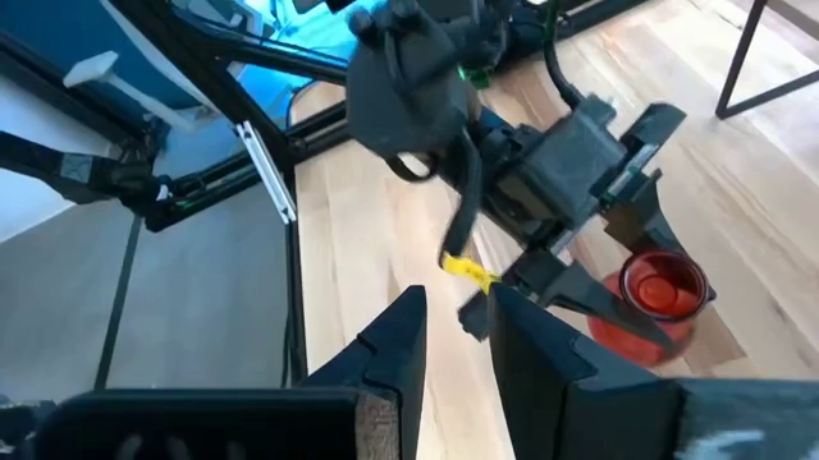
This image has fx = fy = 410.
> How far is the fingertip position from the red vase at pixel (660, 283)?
It's 18.4 centimeters.
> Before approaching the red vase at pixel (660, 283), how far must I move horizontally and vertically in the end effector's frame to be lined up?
You'd move 13.0 centimeters right and 5.7 centimeters down.
